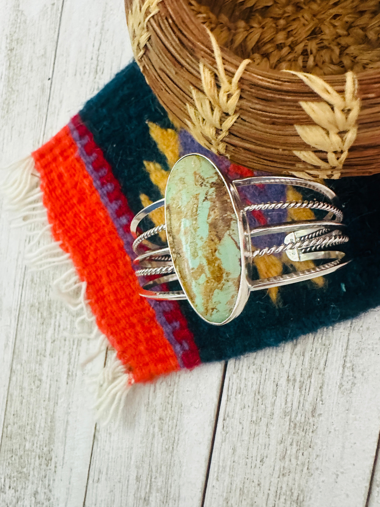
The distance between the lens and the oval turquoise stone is 0.186 m.
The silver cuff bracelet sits 0.182 m from the camera.
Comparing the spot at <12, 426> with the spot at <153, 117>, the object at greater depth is the spot at <12, 426>.
